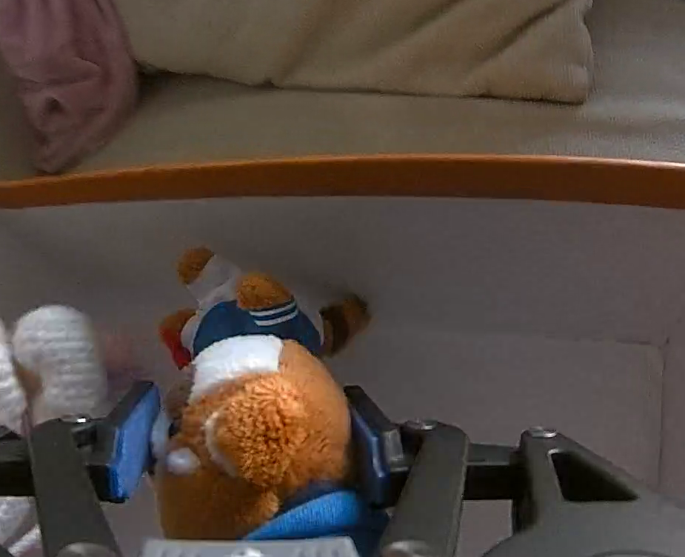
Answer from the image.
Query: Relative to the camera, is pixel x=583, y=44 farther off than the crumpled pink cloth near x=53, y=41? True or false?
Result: false
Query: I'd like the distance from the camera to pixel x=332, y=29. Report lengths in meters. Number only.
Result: 0.273
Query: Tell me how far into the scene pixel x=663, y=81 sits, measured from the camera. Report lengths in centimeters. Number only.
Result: 25.7
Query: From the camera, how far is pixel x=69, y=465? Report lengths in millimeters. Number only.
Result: 72
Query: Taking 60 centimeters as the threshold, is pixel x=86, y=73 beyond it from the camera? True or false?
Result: false
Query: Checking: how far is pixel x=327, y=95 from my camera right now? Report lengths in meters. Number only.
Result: 0.298
